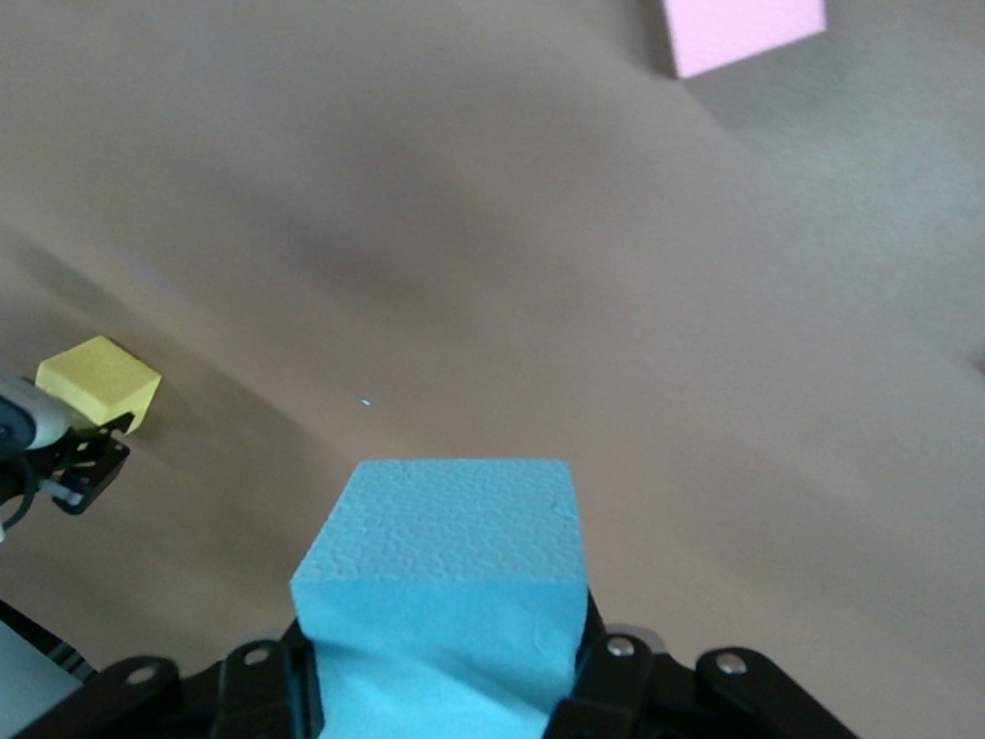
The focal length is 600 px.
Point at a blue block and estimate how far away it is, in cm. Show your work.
Location: (439, 588)
Edges: (294, 599), (585, 599)
Span in the image = 585 - 294 = 291 px
True span ≈ 6.1 cm
Distance from the camera = focal length * true span / span in the image = 600 * 6.1 / 291 = 12.6 cm
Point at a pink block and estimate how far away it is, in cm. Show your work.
Location: (713, 31)
Edges: (670, 38), (804, 38)
Span in the image = 804 - 670 = 134 px
True span ≈ 5.5 cm
Distance from the camera = focal length * true span / span in the image = 600 * 5.5 / 134 = 24.6 cm
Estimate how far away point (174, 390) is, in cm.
49.7
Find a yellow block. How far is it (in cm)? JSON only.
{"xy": [97, 377], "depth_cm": 45.2}
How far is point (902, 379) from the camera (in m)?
0.352
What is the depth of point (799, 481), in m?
0.393
